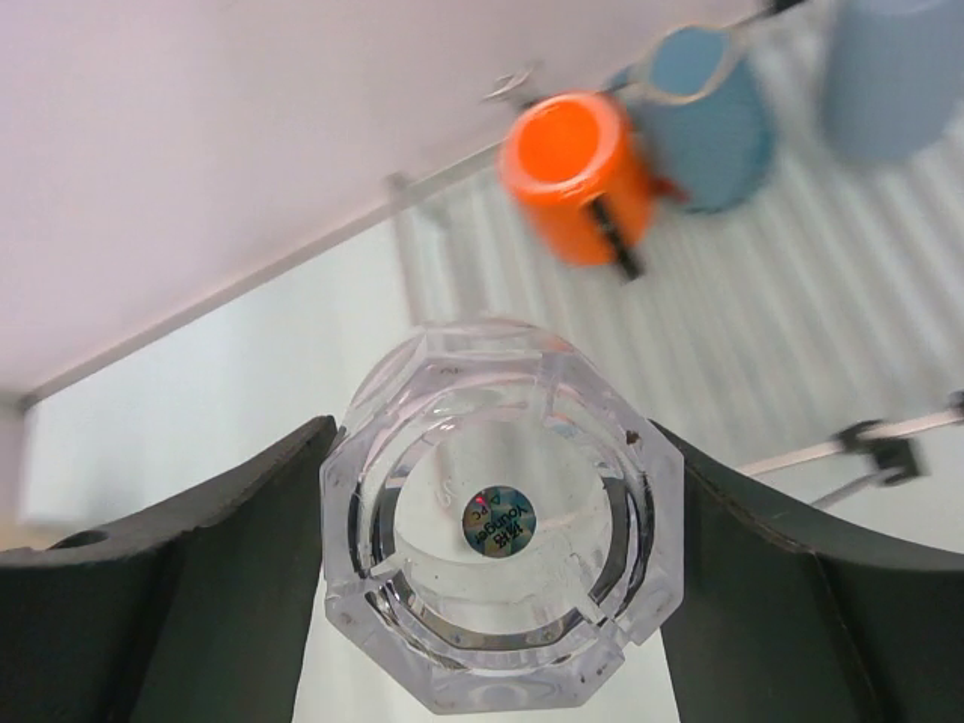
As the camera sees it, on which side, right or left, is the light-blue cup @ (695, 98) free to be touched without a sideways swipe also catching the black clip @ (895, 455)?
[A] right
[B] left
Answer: [B] left
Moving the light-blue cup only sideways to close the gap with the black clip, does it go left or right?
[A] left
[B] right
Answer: [B] right
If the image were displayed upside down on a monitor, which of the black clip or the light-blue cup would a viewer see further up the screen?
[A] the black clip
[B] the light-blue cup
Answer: [A] the black clip
